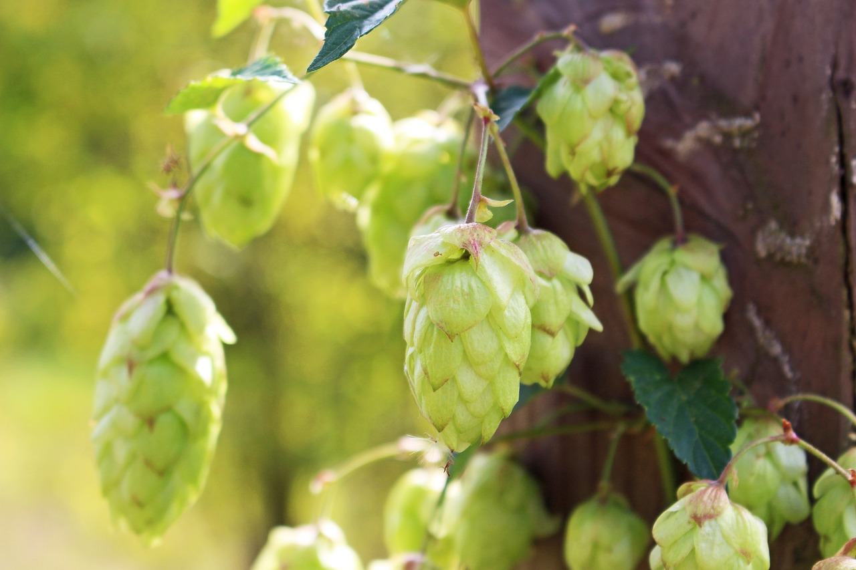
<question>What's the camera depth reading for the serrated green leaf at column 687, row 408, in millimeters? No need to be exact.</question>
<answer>The range from the camera to the serrated green leaf at column 687, row 408 is 209 mm.</answer>
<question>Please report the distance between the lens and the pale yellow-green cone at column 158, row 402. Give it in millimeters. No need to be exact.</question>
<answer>Relative to the camera, the pale yellow-green cone at column 158, row 402 sits at a depth of 215 mm.</answer>
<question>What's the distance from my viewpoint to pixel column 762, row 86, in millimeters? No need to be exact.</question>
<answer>Pixel column 762, row 86 sits 217 mm from the camera.</answer>
